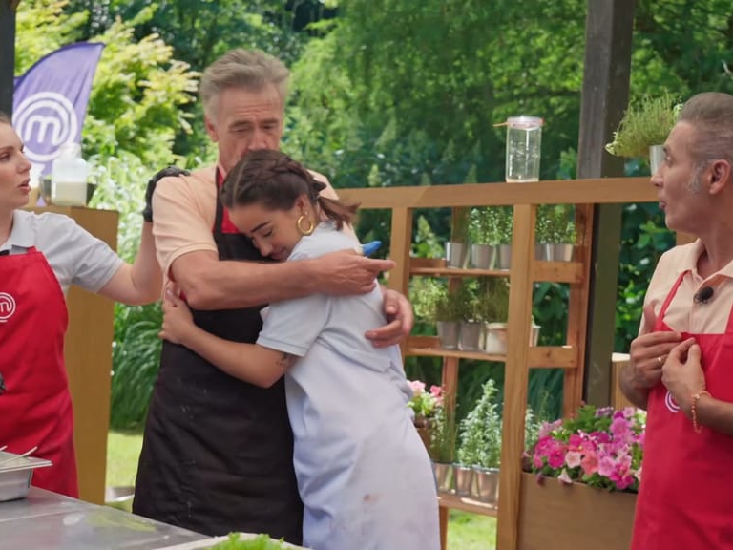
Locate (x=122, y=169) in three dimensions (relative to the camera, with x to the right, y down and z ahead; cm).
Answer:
(-236, -102, 1199)

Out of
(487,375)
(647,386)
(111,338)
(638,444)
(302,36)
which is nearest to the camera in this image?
(647,386)

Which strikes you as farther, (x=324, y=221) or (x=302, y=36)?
(x=302, y=36)

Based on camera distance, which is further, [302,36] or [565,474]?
[302,36]

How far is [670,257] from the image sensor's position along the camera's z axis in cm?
227

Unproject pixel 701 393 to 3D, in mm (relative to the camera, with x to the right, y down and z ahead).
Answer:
(542, 193, 2008)

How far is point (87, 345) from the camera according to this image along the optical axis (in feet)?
14.4

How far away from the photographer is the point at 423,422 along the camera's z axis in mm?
4445

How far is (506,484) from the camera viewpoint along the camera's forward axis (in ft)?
13.0

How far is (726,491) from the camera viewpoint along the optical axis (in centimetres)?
201

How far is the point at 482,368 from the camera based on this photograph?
563 cm

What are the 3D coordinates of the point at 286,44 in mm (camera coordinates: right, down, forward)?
(-1048, -3030, 16301)

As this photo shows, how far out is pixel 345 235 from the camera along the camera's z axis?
2342 millimetres

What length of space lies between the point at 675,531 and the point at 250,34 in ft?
49.3

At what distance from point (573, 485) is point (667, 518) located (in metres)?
1.65

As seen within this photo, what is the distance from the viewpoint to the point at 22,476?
6.95 ft

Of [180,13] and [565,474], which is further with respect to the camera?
[180,13]

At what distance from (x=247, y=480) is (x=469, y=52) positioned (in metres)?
8.76

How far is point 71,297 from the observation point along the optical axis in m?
4.35

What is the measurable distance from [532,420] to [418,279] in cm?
90

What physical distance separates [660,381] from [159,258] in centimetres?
97

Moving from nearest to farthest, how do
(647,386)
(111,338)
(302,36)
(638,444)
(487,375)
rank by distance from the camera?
(647,386) → (638,444) → (111,338) → (487,375) → (302,36)

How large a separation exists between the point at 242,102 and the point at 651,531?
1.10 metres
